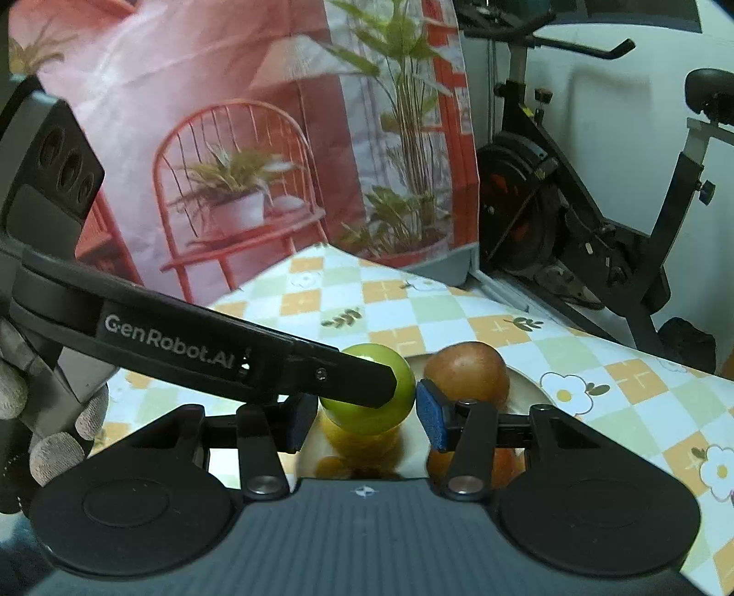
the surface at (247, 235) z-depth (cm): 83.1
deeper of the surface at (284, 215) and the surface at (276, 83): surface at (284, 215)
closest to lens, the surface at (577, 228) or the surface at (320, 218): surface at (577, 228)
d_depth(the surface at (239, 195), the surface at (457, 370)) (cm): 55.1
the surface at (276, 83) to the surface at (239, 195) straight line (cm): 29.4
